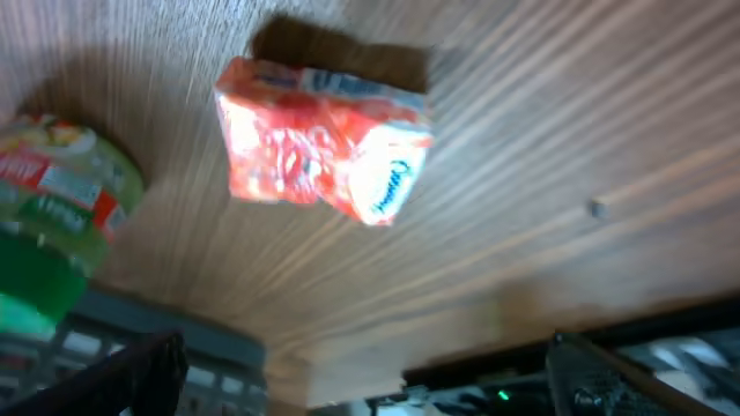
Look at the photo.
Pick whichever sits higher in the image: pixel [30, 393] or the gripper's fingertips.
the gripper's fingertips

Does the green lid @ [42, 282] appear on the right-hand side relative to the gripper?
no

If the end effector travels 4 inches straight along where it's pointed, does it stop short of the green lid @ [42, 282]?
no

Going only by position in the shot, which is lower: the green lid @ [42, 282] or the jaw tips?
the jaw tips

